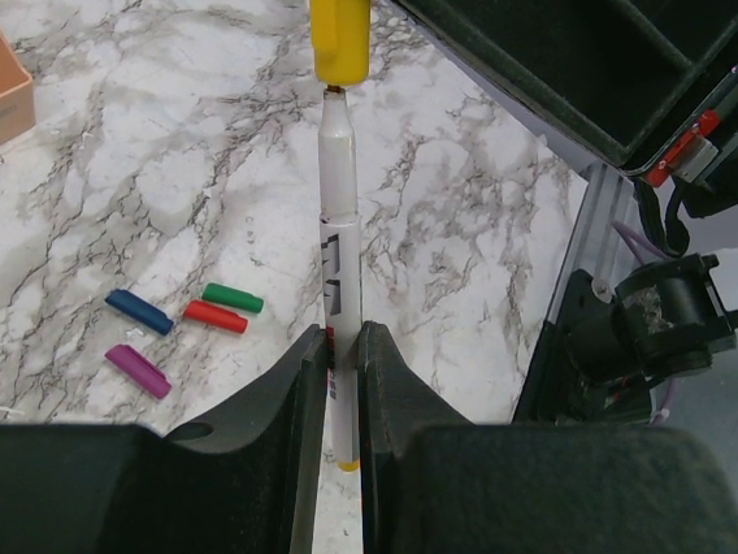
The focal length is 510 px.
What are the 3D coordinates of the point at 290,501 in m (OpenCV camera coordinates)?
(-0.012, 0.033, 0.075)

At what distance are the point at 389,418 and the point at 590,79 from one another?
0.283 feet

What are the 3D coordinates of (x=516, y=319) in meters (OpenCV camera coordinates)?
(0.140, 0.040, 0.485)

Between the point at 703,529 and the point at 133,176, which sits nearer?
the point at 703,529

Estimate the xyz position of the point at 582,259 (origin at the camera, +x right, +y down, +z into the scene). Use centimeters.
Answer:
(24.0, -2.0, 57.0)

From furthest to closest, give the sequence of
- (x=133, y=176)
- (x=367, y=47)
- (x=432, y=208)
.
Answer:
(x=432, y=208) > (x=133, y=176) > (x=367, y=47)

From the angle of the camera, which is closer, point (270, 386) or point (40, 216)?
point (270, 386)

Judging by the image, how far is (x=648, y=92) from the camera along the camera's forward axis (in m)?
0.111

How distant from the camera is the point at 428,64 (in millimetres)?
596

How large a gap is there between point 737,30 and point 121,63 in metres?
0.416

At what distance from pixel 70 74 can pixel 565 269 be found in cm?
49.0

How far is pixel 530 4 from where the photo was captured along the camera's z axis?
98 millimetres

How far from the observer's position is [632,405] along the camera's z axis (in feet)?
1.603

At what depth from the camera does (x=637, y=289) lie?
406mm

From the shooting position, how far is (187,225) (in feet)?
1.201

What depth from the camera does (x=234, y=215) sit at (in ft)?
1.273

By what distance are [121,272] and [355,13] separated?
29.1 cm

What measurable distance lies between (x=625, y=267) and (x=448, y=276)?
10.69 inches

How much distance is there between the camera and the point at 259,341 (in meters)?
0.355

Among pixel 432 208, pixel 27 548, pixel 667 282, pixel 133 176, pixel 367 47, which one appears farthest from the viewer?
pixel 432 208

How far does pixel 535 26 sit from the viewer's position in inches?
3.96

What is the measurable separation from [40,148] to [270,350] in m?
0.206

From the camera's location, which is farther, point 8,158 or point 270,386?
point 8,158
